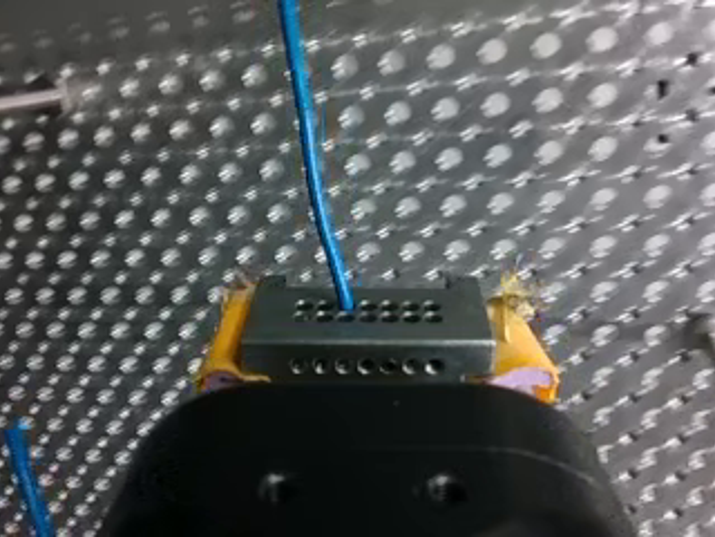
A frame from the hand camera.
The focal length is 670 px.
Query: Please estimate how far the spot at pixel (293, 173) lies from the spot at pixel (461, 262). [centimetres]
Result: around 8.4 centimetres
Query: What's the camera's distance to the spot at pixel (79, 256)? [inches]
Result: around 13.6 inches
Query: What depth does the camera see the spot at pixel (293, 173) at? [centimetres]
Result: around 29.8 centimetres
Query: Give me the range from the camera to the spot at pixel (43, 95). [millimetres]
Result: around 302 millimetres
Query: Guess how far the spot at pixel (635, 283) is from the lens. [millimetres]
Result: around 276 millimetres
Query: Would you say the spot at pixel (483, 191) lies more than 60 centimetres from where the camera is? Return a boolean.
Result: false
